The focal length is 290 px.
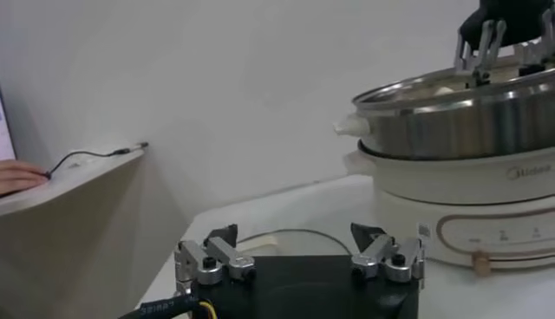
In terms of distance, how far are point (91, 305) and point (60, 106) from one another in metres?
0.630

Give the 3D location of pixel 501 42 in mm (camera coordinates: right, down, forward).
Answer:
(231, -125, 292)

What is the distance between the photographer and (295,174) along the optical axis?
772 millimetres

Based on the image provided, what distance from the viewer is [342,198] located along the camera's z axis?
2.093 feet

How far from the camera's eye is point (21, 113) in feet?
2.466

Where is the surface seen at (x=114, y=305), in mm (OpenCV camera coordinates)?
(-522, 453, 908)

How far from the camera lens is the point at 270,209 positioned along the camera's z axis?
2.239 feet

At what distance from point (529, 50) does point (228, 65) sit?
56.7 centimetres

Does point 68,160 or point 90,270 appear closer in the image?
point 68,160

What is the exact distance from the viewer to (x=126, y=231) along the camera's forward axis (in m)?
0.836

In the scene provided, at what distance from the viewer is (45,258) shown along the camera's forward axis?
86.9 cm

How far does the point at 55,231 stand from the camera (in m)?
0.843

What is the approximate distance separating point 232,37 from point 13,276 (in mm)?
996

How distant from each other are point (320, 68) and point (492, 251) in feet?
1.700

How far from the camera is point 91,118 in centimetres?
74.8

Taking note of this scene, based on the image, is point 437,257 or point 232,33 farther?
point 232,33

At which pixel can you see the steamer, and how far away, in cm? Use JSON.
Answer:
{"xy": [460, 121], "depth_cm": 28.8}

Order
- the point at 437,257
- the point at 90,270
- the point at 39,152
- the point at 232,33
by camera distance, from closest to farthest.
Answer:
the point at 437,257, the point at 232,33, the point at 39,152, the point at 90,270
